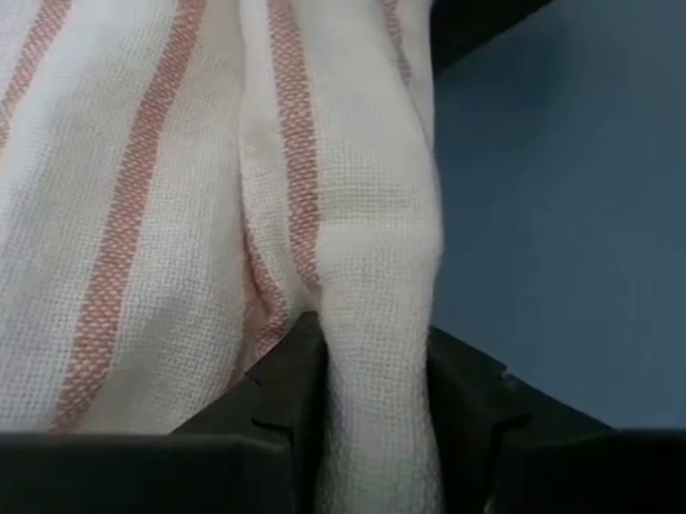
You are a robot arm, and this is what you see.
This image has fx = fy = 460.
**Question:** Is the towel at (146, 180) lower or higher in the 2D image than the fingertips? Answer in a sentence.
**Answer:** In the 2D image, the towel at (146, 180) appears higher than the fingertips.

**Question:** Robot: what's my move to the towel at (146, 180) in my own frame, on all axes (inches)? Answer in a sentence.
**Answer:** The move is 1.9 in left, 1.5 in up and 0.3 in forward.

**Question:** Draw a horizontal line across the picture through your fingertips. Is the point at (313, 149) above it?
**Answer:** Yes.

